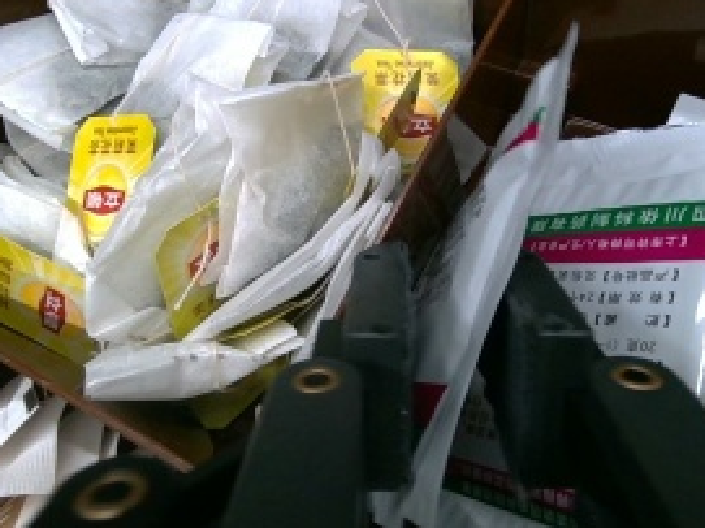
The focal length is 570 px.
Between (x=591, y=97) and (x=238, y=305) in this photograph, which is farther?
(x=591, y=97)

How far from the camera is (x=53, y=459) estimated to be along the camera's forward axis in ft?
0.377

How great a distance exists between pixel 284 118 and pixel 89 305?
0.052m

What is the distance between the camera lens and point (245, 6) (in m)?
0.140

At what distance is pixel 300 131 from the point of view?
11.8cm

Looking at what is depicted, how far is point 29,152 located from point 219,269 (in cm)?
7.6

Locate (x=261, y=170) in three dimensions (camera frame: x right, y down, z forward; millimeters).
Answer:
(-18, -19, 117)

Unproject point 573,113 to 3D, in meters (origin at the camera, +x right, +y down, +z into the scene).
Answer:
(0.062, -0.042, 0.153)

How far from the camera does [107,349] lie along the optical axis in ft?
0.359

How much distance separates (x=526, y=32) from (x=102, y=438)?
13.5cm

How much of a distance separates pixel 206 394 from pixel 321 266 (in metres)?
0.034

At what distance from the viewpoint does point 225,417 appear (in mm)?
99

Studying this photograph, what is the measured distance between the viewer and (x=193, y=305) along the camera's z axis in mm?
118

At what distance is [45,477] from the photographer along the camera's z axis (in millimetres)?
112

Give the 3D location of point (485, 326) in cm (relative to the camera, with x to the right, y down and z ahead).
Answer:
(1.9, 0.9, 8.1)

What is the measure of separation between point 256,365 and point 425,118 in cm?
6.3

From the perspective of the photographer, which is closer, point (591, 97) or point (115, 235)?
point (115, 235)

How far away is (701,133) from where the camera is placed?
0.377ft

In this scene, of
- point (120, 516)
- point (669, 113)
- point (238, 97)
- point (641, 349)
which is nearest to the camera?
point (120, 516)

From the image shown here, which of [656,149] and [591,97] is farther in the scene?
[591,97]

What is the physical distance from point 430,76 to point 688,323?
0.248 feet

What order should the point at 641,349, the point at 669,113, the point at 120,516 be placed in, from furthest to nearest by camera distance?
the point at 669,113
the point at 641,349
the point at 120,516

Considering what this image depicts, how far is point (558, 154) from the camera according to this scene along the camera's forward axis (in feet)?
0.445
